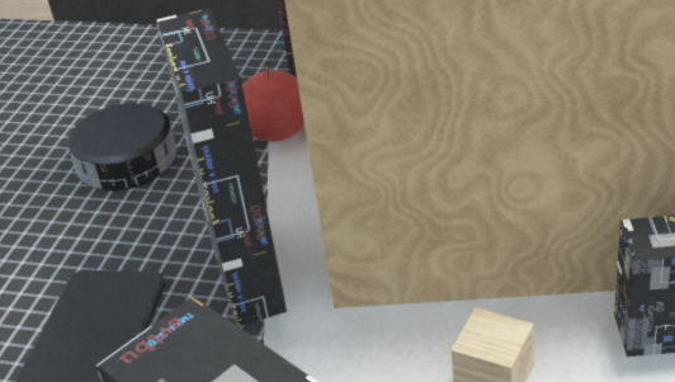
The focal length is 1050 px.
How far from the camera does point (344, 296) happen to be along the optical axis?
0.726 metres

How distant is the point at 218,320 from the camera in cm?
64.0

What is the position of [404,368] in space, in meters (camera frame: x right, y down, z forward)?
(0.043, 0.115, 0.682)

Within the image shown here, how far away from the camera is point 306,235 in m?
0.798

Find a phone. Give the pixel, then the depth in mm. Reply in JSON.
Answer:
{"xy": [71, 354], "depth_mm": 717}

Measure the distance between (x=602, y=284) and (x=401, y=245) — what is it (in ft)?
0.465

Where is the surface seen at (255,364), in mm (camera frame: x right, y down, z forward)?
(-47, 100, 608)

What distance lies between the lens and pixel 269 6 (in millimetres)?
1325

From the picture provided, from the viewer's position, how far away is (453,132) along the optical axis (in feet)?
2.091

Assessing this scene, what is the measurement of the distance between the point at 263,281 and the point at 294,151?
0.197 metres

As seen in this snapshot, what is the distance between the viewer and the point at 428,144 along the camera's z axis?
64.3 centimetres

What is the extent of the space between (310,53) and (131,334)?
247mm

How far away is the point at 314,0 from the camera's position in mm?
585

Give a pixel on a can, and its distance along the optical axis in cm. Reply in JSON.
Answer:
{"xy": [122, 146], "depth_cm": 85.8}

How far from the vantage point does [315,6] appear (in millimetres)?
587
